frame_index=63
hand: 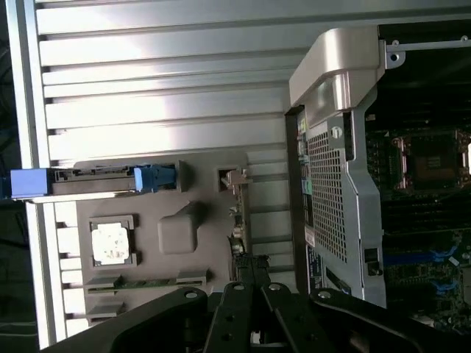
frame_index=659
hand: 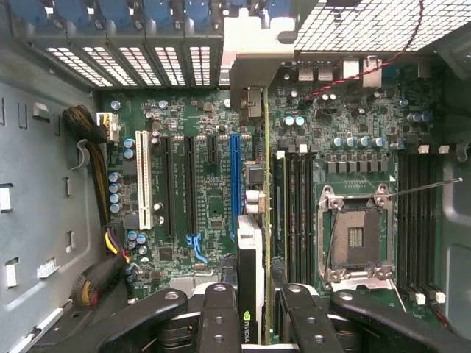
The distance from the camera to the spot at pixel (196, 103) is twenty-six centimetres.
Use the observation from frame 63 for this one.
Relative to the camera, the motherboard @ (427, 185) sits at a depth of thirty-five centimetres.
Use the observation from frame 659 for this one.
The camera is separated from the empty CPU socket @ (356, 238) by twenty-eight centimetres.
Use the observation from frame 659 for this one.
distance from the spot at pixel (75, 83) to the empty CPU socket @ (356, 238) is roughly twenty-eight centimetres
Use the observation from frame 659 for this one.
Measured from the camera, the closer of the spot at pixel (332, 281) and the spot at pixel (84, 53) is the spot at pixel (84, 53).
